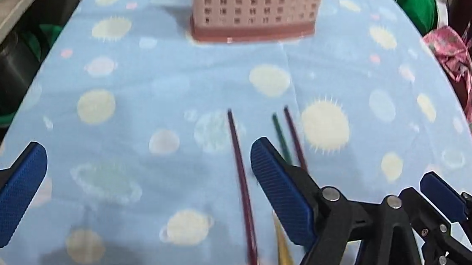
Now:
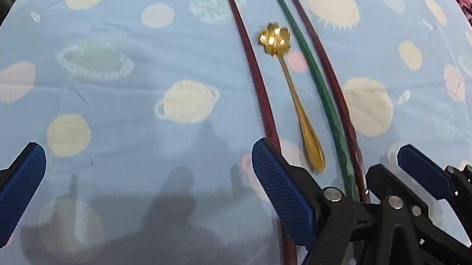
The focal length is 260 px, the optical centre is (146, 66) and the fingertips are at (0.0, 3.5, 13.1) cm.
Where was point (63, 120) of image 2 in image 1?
[79, 233]
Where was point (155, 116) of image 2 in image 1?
[159, 240]
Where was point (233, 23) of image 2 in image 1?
[232, 153]
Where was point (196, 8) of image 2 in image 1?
[200, 136]
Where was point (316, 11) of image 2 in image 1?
[309, 136]
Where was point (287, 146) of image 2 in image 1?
[264, 263]
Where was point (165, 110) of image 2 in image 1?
[168, 234]
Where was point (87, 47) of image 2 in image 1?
[99, 167]
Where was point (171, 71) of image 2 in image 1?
[174, 200]
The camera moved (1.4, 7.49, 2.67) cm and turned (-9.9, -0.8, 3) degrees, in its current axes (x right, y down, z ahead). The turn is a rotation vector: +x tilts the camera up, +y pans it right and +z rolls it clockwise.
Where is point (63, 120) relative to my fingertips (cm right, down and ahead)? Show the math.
Match in image 1: (79, 233)
Lens distortion: too large to triangulate
Depth by eye ≈ 18.6 cm
Right of the camera ≈ -6.3 cm
Down from the camera ≈ 4.1 cm
From the fingertips = (right, down, depth) - fingertips = (-6.3, 4.1, 18.6) - (0.0, 3.5, 13.1) = (-6.3, 0.6, 5.5) cm
Between the fingers? no
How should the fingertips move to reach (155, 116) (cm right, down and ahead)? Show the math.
Match in image 1: (159, 240)
Lens distortion: too large to triangulate
Depth by eye ≈ 17.7 cm
Right of the camera = (x - centre x) * depth / focal length = (155 - 146) * 17.7 / 260 = 0.6 cm
Down from the camera = (y - centre y) * depth / focal length = (116 - 66) * 17.7 / 260 = 3.4 cm
From the fingertips = (right, down, depth) - fingertips = (0.6, 3.4, 17.7) - (0.0, 3.5, 13.1) = (0.6, -0.1, 4.6) cm
Between the fingers? no
